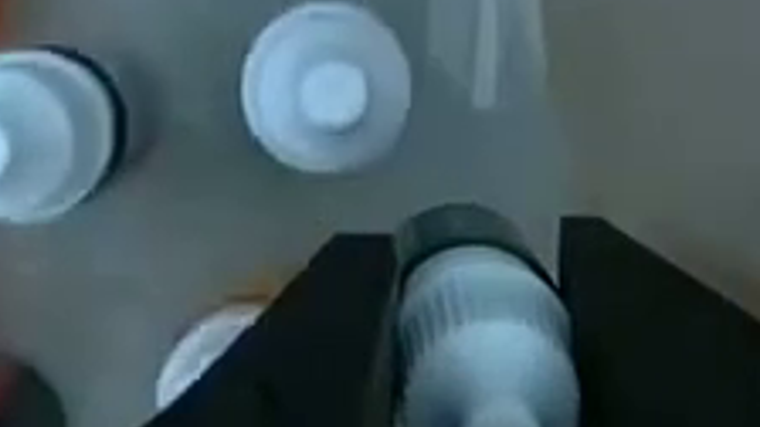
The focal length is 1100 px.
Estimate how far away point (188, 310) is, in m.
0.135
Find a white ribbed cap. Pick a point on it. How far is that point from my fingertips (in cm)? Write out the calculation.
Where the fingertips would meet: at (474, 262), depth ~ 10.9 cm
White ribbed cap: at (320, 66), depth ~ 10.8 cm
Ahead = object depth - fingertip depth = 10.8 - 10.9 = -0.1 cm
Right of the fingertips ~ -1.5 cm
Down from the fingertips ~ -1.9 cm
Total distance = sqrt(ahead**2 + right**2 + down**2) = sqrt((-0.1)**2 + (-1.5)**2 + (-1.9)**2) = 2.4 cm
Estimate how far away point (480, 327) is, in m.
0.087
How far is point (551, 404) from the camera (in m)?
0.085
